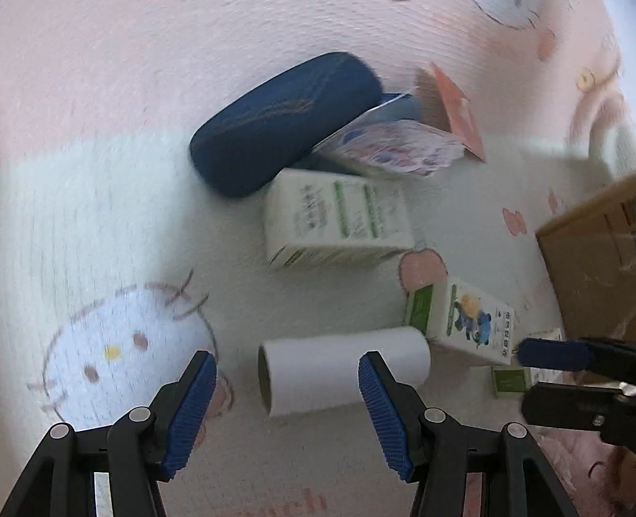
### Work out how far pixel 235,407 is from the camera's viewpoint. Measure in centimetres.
around 15.5 cm

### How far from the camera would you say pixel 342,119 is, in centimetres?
around 19.5 cm

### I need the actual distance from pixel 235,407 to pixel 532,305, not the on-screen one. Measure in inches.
around 13.0 in

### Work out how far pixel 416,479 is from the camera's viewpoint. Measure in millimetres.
around 59 mm

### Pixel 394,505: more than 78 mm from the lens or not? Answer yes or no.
yes

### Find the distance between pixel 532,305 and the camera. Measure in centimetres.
around 28.1 cm

